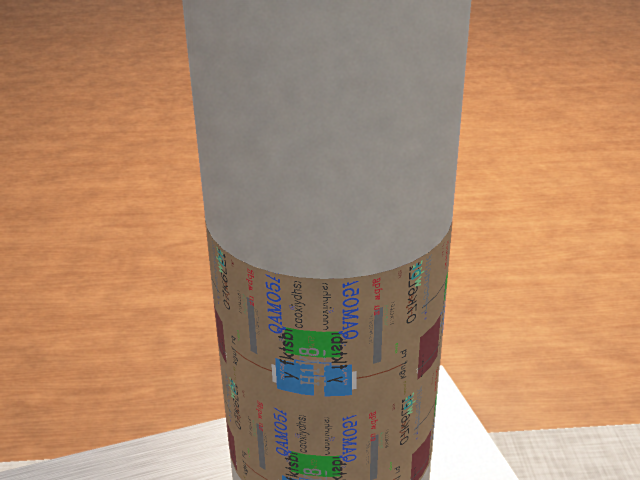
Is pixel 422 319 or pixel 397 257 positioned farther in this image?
pixel 422 319

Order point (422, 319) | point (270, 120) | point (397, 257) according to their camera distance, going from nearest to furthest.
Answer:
point (270, 120) → point (397, 257) → point (422, 319)

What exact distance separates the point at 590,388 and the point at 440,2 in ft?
4.992

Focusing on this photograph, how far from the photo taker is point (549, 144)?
98.91 inches

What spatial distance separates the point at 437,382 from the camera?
32.4 cm

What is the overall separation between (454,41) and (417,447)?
162 mm

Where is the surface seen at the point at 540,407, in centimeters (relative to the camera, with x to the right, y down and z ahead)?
(42.1, 32.0, 158.0)

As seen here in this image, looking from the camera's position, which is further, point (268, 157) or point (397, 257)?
point (397, 257)

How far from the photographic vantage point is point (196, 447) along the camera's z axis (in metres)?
0.407

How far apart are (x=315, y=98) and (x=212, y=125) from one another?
3.9 cm

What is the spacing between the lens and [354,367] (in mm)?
280

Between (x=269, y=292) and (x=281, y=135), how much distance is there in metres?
0.057

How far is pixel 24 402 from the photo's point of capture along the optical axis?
5.284 ft

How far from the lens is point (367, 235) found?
25.2 centimetres

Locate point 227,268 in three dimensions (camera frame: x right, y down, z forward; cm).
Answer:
(-3.1, 1.0, 27.6)

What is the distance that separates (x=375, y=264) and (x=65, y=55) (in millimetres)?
3202

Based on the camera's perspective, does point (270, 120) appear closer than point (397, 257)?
Yes

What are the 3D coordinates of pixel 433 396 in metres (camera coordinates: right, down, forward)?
(0.044, 0.061, 0.321)

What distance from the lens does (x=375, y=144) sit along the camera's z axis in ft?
0.774

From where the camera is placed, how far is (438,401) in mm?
431

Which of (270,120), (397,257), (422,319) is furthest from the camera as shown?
(422,319)

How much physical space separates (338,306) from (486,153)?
2.274 m

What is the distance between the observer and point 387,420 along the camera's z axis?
0.299 metres
